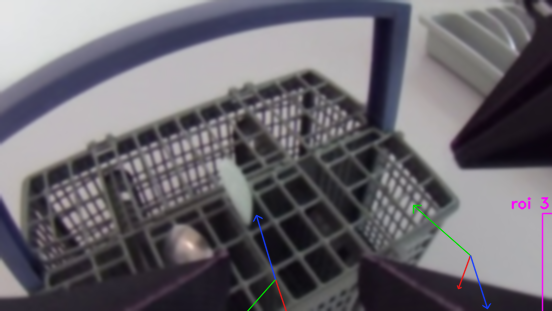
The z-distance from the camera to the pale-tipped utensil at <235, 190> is 175mm.
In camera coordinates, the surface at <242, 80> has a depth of 468mm.
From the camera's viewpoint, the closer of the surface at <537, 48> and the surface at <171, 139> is the surface at <537, 48>.
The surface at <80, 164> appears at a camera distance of 213mm.
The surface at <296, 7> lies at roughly 135mm from the camera.
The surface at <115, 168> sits 211mm from the camera.
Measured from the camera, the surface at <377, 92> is 217mm away.
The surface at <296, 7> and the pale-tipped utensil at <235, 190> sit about 85mm from each other.
